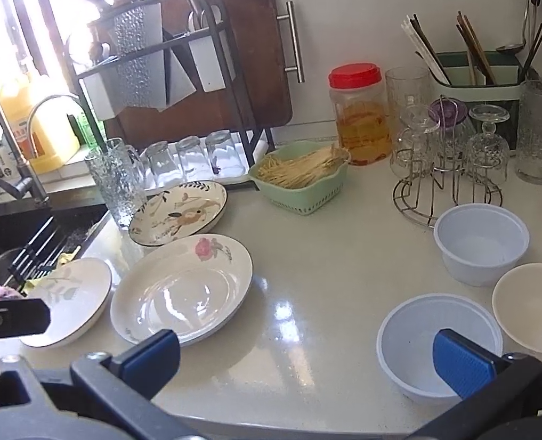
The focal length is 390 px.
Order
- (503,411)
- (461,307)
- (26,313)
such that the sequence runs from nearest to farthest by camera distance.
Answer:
1. (503,411)
2. (26,313)
3. (461,307)

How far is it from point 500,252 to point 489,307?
0.309 feet

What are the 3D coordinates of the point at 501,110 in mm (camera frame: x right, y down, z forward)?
(316, -156, 462)

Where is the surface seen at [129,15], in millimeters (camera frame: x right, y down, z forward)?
(-232, -326, 538)

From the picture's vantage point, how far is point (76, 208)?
0.851 metres

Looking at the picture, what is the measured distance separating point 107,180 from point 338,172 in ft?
1.269

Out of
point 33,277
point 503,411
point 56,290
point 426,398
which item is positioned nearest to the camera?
point 503,411

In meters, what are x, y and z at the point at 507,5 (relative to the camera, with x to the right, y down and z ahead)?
(0.403, -0.386, 0.522)

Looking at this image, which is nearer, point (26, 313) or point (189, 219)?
point (26, 313)

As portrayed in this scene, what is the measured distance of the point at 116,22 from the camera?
1.808ft

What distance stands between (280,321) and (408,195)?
0.278 metres

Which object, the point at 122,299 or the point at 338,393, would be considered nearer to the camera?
the point at 338,393

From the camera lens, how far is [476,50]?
1.699 feet

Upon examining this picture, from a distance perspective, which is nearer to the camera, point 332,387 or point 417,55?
point 332,387

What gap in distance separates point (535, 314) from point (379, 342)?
18.4cm

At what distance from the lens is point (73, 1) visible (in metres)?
0.802

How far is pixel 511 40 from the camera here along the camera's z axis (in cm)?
55.5

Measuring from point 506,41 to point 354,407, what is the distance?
64.9 centimetres

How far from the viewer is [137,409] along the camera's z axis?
65mm

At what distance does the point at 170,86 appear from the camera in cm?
62.2

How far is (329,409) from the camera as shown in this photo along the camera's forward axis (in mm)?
331

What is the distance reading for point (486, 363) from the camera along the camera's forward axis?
86 mm

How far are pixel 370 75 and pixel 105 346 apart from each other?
0.570m
